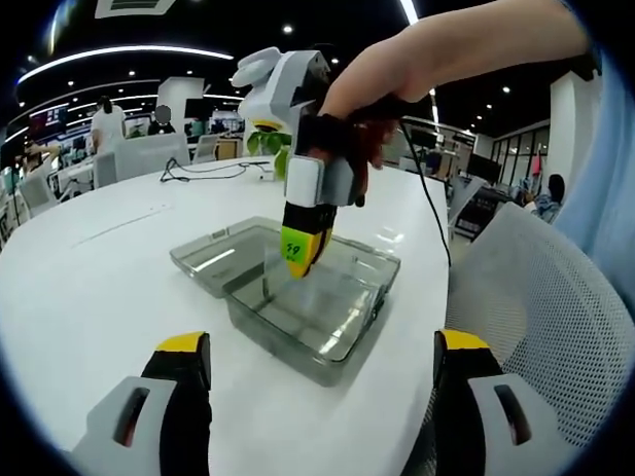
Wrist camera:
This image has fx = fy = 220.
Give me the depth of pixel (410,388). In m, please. Pixel (410,388) sits about 0.140 m away.
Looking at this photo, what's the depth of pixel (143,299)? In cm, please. About 18.2 cm from the camera.
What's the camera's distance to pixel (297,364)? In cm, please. The camera is 15.9 cm from pixel (297,364).
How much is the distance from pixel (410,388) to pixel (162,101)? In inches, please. Estimated: 238.0 in.
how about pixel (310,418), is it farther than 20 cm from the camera no
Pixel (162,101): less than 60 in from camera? no
